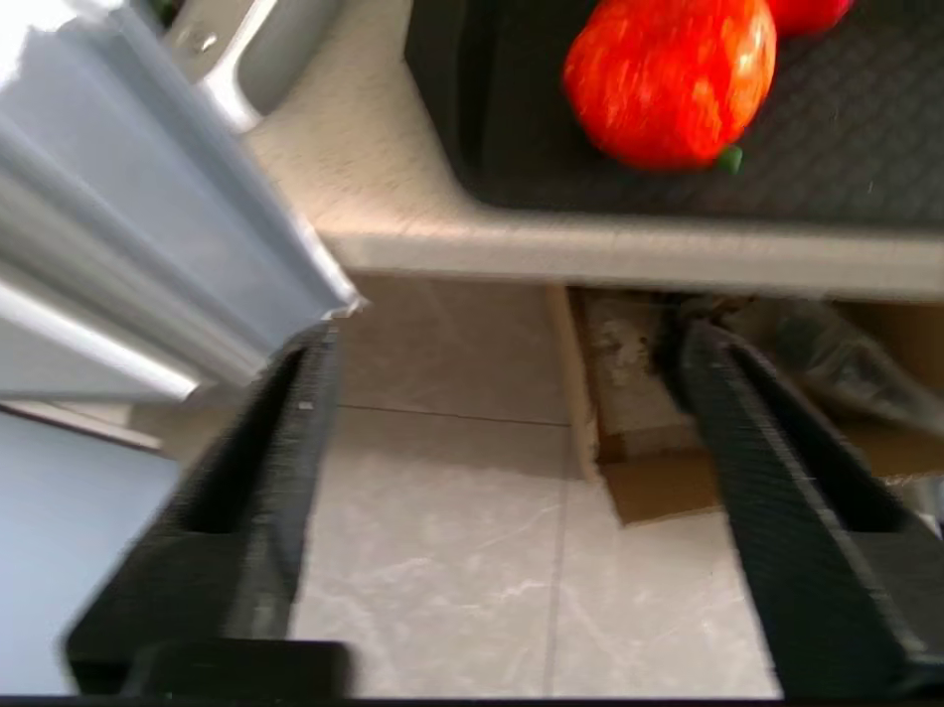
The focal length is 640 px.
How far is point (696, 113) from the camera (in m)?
0.23
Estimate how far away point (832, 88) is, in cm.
28.2
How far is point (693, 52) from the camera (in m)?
0.22
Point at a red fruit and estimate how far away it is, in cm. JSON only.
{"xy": [672, 58], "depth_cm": 22.8}
